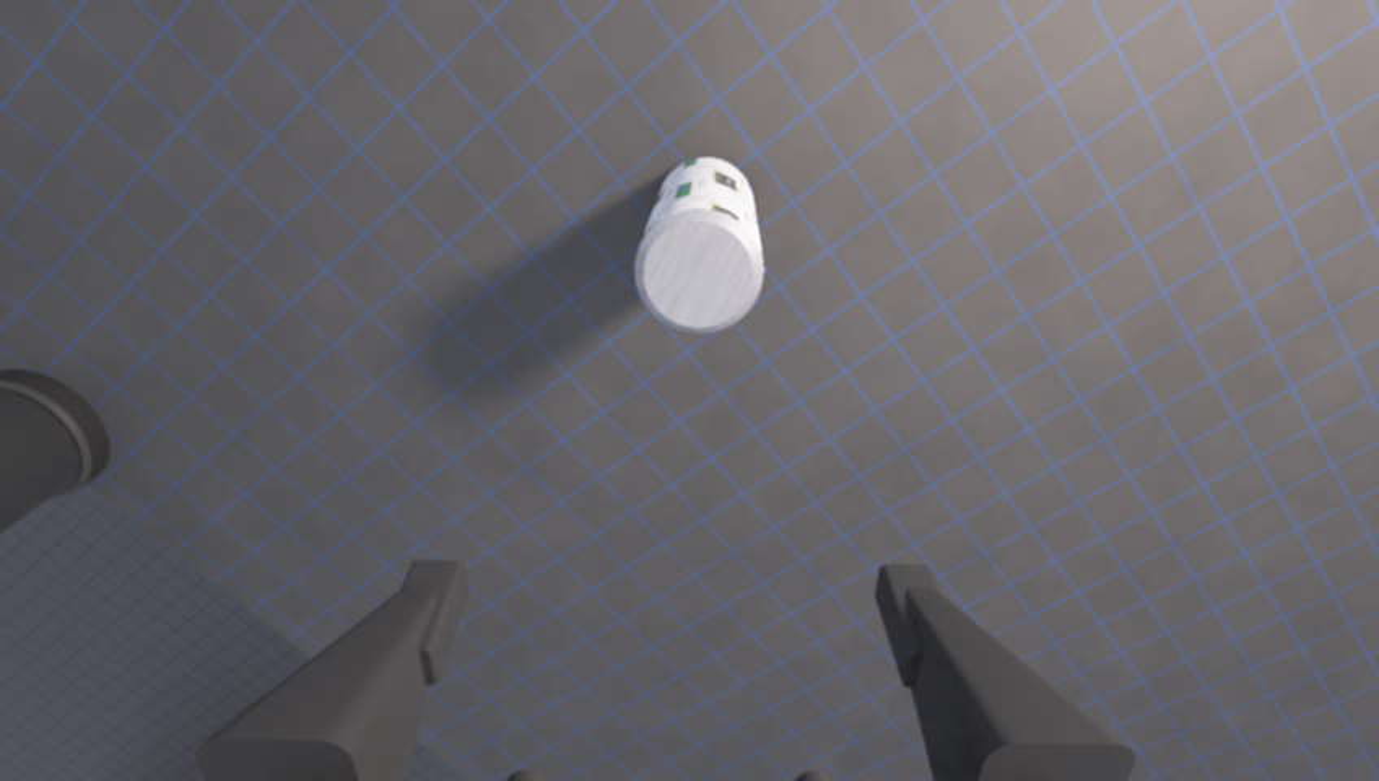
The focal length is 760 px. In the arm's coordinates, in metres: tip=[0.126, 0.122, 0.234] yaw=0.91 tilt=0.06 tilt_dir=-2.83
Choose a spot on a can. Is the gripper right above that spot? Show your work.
Can: at (701, 249)
Spot straight below the gripper: (701, 274)
Offset right in the picture ≈ 0.000 m
Offset up in the picture ≈ 0.010 m
Picture right, in the arm's axes = (cos(yaw), sin(yaw)) = (cos(0.91), sin(0.91)) = (0.614, 0.790)
Picture up, in the arm's axes = (-sin(yaw), cos(yaw)) = (-0.790, 0.614)
Move = offset right × picture right + offset up × picture up = 0.000 × (0.614, 0.790) + 0.010 × (-0.790, 0.614) = (-0.008, 0.006) m
New position = tip + move = (0.126, 0.122) + (-0.008, 0.006) = (0.118, 0.128) m
Distance to move = √((-0.008)² + 0.006²) = 0.010 m
Lined up (within 0.02 m)? 0.010 < 0.02, so yes
